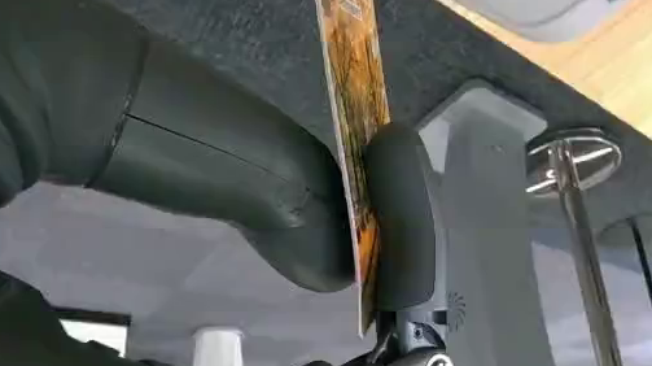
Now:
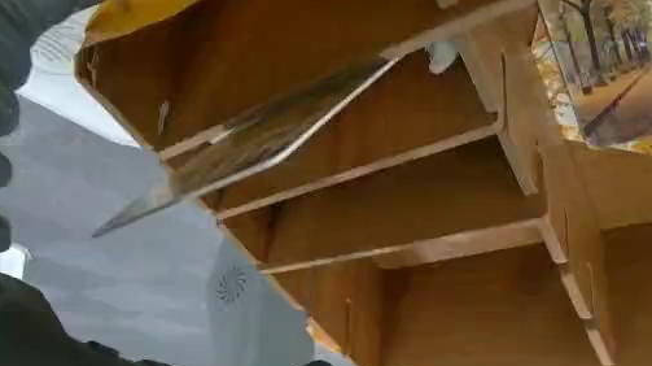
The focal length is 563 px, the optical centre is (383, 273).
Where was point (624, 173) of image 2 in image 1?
out of view
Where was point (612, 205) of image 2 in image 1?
out of view
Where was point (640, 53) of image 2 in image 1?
out of view
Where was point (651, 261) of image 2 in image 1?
out of view
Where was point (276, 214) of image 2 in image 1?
out of view
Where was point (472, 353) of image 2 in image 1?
out of view
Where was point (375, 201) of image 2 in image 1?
out of view
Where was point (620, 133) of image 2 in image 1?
out of view
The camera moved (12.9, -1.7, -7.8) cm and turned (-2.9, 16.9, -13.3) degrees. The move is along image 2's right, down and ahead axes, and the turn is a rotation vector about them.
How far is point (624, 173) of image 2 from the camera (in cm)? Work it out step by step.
Same point in image 1: out of view, so can't triangulate
Depth ≈ 18.8 cm
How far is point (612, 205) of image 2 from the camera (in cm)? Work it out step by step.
Same point in image 1: out of view, so can't triangulate
Depth ≈ 19.9 cm
